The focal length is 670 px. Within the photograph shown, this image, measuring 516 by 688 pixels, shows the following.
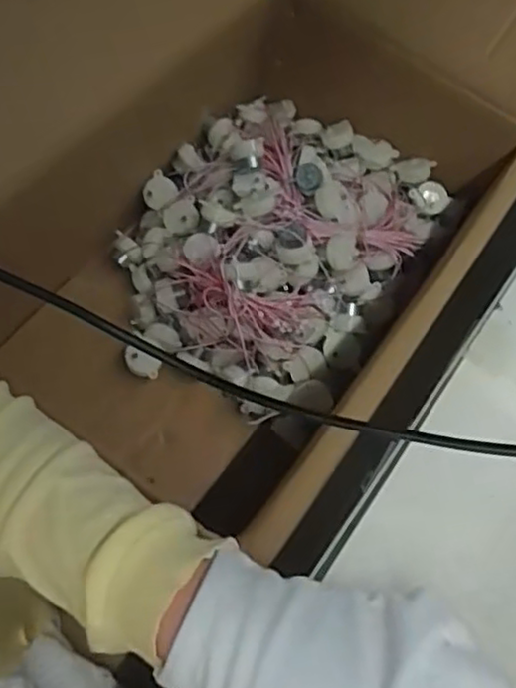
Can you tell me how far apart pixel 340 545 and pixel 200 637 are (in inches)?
3.36

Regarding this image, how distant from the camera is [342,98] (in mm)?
659

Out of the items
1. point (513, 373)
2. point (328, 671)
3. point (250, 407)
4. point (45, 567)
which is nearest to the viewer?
point (328, 671)

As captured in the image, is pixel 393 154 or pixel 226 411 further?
pixel 393 154

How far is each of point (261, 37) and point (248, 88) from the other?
0.060 metres

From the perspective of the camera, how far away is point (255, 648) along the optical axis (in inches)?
11.09

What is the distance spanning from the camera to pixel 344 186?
2.051 feet

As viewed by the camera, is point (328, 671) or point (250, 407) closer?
point (328, 671)

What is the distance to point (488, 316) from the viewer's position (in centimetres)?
39.4

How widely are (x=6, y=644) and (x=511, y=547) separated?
279 millimetres

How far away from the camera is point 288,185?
616 mm

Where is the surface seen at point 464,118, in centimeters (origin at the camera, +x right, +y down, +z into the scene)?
(19.1, -21.1, 60.8)

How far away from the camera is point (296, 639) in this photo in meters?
0.283

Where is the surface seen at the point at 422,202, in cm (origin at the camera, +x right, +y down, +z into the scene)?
(15.7, -13.8, 63.5)

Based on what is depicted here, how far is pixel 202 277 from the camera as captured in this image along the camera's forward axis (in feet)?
1.835

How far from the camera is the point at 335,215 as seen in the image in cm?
60.5

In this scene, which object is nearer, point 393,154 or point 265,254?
point 265,254

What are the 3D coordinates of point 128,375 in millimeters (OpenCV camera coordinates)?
(-114, 24, 590)

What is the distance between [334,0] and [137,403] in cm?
41.0

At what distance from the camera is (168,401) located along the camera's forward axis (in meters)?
0.584

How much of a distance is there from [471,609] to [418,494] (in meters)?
0.055

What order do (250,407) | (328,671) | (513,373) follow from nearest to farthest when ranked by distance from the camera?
1. (328,671)
2. (513,373)
3. (250,407)

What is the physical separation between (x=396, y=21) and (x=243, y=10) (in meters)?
0.141
